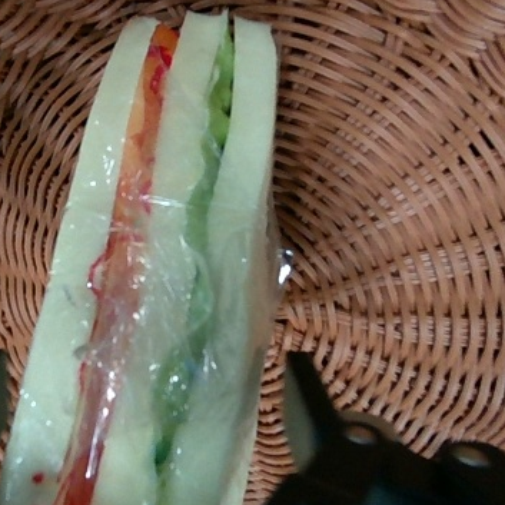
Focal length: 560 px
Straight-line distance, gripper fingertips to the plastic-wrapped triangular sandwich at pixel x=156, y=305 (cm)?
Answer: 5.4
